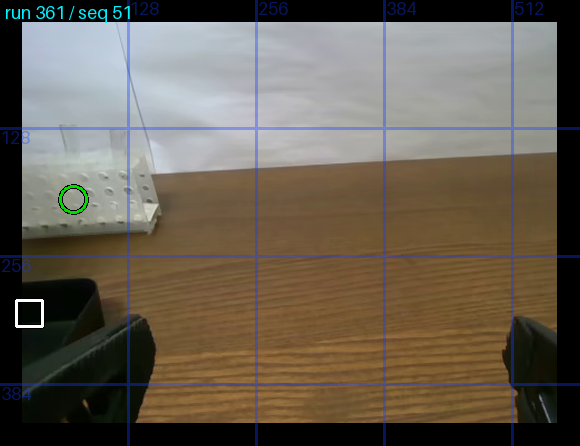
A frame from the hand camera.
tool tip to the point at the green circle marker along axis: 11 inches
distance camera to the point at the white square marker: 13 inches
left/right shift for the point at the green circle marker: 13 inches to the left
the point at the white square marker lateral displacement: 11 inches to the left
